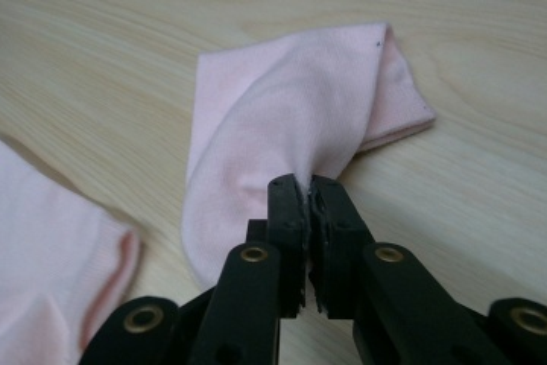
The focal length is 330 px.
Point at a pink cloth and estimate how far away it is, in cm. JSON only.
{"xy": [307, 98], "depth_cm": 10.6}
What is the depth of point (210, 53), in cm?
15.1
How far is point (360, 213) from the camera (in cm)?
11.6
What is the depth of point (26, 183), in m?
0.16
